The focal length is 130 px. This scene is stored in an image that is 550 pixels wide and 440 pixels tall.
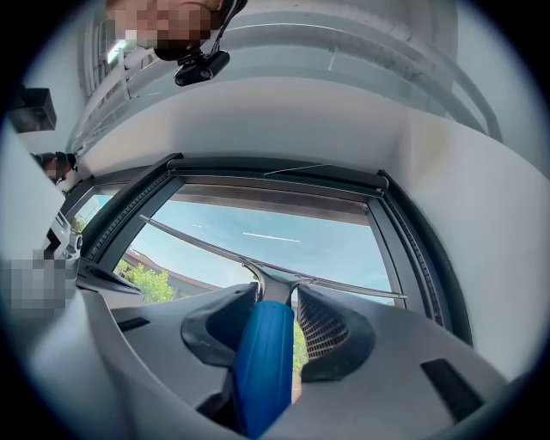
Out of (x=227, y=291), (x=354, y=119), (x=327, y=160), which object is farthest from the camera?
(x=327, y=160)

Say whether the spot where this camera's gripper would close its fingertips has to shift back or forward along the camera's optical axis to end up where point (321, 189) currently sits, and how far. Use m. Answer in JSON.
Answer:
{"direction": "forward", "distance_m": 0.324}

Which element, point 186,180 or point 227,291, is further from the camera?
point 186,180

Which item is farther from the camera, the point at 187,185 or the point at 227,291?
the point at 187,185

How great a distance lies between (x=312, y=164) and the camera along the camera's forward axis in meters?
0.387

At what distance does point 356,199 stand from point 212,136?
0.608 meters

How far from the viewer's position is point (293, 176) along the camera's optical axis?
0.375m

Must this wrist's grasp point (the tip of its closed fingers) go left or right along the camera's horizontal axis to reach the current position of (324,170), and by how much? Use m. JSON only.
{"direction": "right", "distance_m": 0.149}

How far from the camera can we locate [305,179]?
0.371 metres

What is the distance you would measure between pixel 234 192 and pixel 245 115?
0.300 m

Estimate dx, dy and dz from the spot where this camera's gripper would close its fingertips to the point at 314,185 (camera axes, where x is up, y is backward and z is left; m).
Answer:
(0.159, -0.260, -0.113)

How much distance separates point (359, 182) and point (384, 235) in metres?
0.179

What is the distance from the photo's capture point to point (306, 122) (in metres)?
0.363

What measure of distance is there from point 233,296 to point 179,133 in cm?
67.8

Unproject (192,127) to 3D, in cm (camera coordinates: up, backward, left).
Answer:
(37.8, -40.0, 34.6)

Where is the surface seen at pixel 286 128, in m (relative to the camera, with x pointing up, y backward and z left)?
(0.316, -0.387, -0.027)

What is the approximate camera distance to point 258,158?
40.7 cm

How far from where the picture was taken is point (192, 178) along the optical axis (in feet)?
1.549

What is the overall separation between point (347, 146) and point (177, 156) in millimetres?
702

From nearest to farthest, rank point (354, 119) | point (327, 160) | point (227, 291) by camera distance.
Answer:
point (227, 291) → point (354, 119) → point (327, 160)

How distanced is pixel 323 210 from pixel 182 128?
684 millimetres

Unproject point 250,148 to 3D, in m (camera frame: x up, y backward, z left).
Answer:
(0.279, -0.452, 0.108)

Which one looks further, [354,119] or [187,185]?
[187,185]

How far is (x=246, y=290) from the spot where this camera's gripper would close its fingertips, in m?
0.024

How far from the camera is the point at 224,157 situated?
1.353 ft

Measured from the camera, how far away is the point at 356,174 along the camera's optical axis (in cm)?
37.7

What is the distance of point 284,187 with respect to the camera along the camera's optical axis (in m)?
0.456
